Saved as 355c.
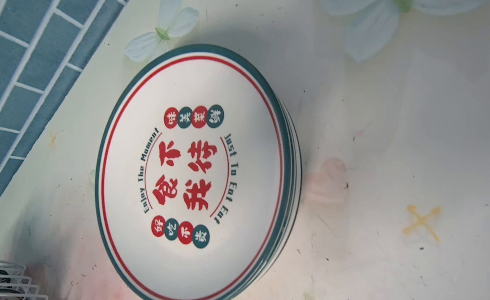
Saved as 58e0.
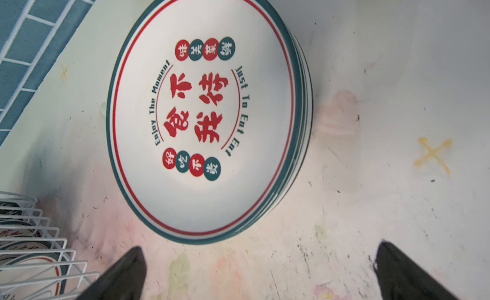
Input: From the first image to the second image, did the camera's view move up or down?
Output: down
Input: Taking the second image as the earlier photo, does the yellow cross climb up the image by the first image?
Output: no
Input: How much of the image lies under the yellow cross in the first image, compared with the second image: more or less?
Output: less
